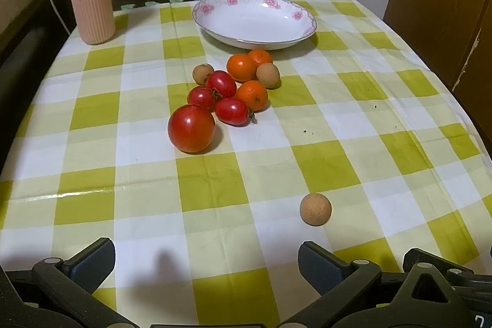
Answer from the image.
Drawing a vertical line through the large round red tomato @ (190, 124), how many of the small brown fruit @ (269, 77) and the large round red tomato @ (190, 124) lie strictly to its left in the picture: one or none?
None.
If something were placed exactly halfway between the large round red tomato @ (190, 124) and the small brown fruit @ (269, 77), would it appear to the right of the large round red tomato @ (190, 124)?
Yes.
